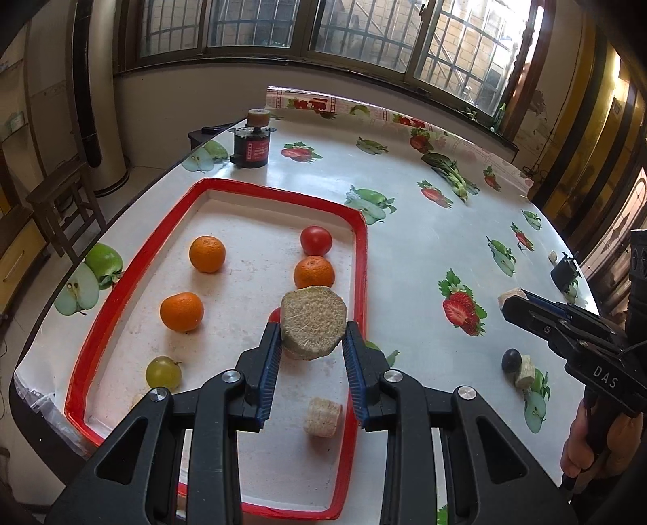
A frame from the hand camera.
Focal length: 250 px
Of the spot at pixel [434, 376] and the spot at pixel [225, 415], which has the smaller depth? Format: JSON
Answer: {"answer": "spot at pixel [225, 415]"}
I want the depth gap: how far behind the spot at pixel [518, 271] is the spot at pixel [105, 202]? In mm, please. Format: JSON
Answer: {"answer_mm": 969}
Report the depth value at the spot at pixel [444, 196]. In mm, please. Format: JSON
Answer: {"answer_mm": 436}
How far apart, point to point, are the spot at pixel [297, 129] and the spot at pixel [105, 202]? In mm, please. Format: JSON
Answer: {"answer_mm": 1653}
